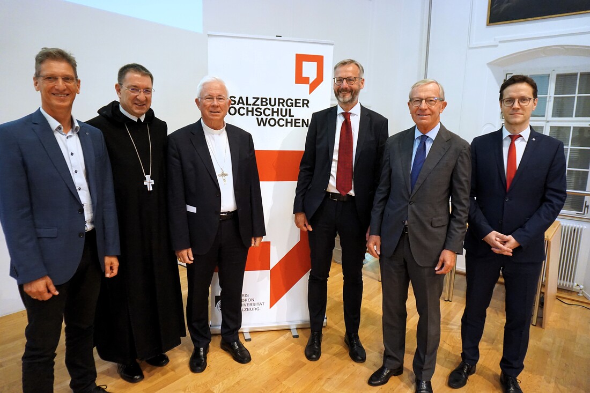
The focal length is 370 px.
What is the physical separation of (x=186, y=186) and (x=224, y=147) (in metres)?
0.33

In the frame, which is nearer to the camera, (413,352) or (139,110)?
(139,110)

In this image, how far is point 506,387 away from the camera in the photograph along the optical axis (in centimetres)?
214

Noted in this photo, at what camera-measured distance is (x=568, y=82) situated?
4.02 meters

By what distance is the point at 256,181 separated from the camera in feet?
7.73

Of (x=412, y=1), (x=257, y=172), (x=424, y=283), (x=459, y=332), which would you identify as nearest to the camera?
(x=424, y=283)

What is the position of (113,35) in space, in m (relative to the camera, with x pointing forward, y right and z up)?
(3.16, -1.55, 1.38)

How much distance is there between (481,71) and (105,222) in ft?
14.0

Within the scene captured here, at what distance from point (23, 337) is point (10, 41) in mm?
2122

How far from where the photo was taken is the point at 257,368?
2363 mm

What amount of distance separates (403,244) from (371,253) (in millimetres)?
212

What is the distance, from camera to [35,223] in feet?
5.20

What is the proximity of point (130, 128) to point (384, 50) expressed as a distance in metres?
4.04

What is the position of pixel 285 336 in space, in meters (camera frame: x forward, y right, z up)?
(2.74, -0.07, -1.04)

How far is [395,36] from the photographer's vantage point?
501cm

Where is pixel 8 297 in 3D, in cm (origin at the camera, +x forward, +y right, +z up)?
(295, -229, -81)

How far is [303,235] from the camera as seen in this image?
2.73 m

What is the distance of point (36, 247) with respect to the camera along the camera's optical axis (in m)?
1.56

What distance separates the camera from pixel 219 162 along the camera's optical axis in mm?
2221

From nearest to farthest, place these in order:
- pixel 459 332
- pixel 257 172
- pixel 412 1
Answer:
pixel 257 172
pixel 459 332
pixel 412 1

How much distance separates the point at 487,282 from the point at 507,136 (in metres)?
0.84

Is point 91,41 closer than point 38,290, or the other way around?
point 38,290
